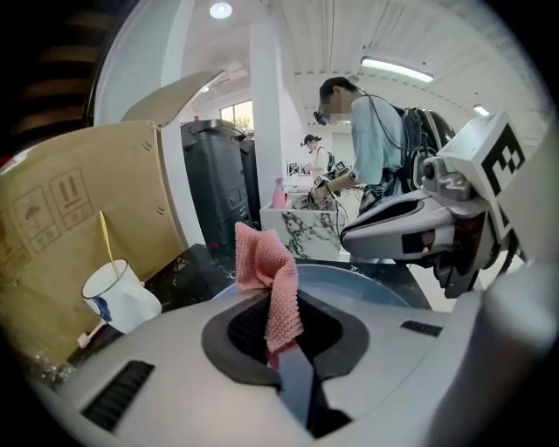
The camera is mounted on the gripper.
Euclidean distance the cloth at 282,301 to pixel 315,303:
1 inch.
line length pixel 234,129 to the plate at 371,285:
39 inches.
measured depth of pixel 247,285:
4 inches.
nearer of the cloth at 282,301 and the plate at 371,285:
The cloth.
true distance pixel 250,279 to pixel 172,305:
7 inches.
